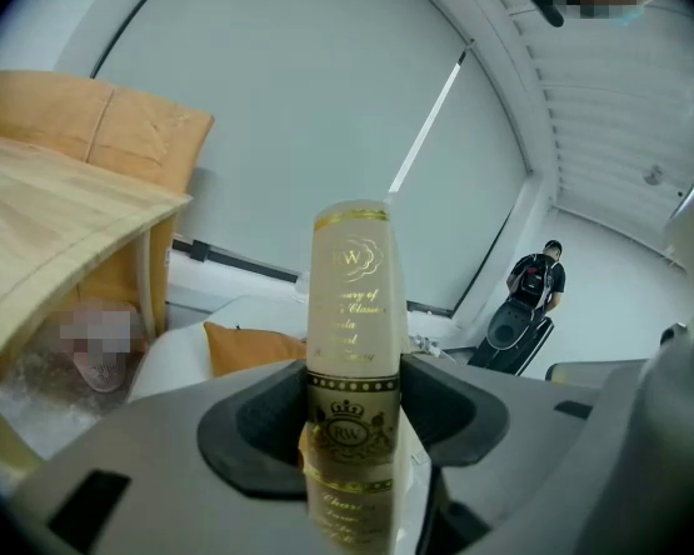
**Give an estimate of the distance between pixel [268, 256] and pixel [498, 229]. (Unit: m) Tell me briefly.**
Between pixel [268, 256] and pixel [498, 229], the distance is 2.46 m.

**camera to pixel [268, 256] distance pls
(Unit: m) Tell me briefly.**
The distance between the lens and pixel [268, 256] is 0.95 m.

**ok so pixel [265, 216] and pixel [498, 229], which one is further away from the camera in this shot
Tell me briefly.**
Between pixel [498, 229] and pixel [265, 216], the one that lies farther from the camera is pixel [498, 229].

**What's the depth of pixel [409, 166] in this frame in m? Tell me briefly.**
Seen from the camera, pixel [409, 166] lies at a depth of 1.02 m.

